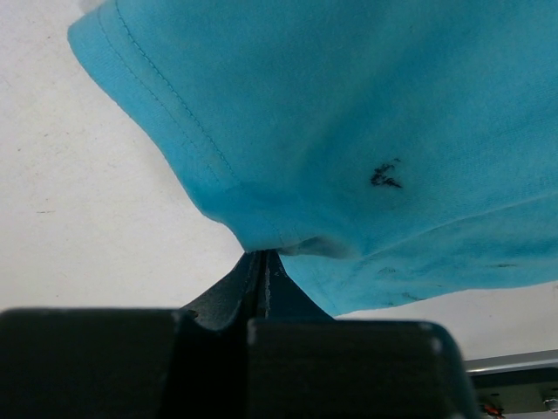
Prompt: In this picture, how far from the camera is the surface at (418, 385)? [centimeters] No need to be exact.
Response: Approximately 3 centimeters.

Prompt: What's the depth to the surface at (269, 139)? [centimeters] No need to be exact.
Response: Estimated at 12 centimeters.

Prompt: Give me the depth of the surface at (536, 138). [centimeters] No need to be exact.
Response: It's 11 centimeters away.

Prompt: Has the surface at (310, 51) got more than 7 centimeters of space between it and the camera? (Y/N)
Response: Y

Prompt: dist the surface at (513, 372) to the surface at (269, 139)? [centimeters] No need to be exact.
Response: ~27 centimeters

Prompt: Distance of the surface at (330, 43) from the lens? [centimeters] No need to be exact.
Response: Roughly 10 centimeters.

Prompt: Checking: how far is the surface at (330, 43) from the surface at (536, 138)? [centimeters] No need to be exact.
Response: ~8 centimeters

